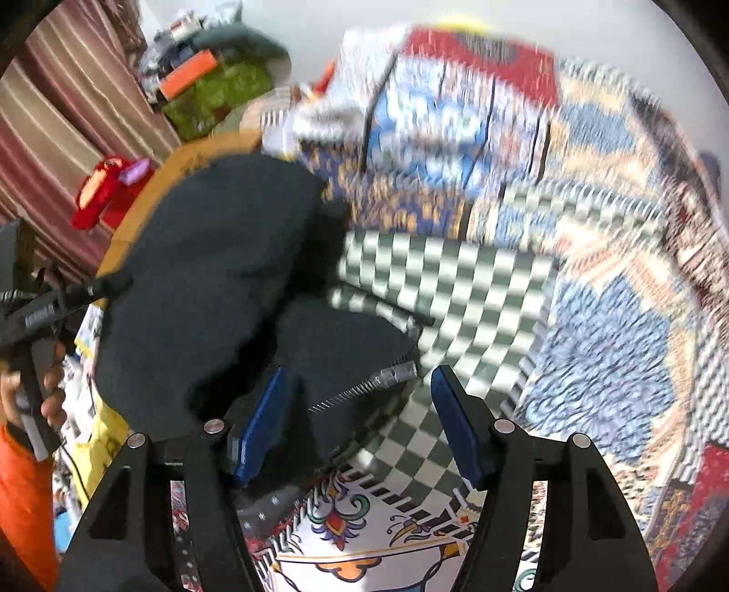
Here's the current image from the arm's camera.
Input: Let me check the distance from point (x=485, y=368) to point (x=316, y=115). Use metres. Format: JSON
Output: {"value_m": 0.29}
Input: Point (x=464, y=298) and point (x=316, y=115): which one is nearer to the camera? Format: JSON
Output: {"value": "point (x=464, y=298)"}
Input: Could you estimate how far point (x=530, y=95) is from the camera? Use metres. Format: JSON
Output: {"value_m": 0.21}
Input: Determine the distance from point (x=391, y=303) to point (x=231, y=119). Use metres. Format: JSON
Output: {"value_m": 0.88}
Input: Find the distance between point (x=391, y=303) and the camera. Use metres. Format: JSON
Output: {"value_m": 0.20}
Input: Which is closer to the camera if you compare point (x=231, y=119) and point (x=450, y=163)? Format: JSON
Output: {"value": "point (x=450, y=163)"}
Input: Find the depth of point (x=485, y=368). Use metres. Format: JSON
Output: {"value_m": 0.15}
